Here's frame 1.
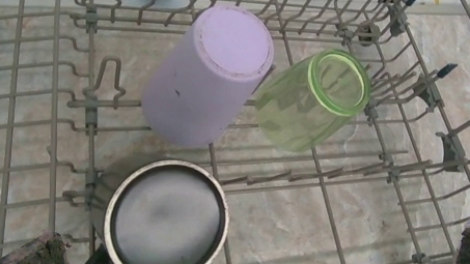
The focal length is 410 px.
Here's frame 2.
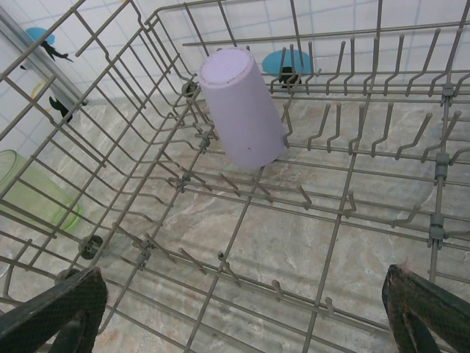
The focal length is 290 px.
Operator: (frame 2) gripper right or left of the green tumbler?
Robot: right
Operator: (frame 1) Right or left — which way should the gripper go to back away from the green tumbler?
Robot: left
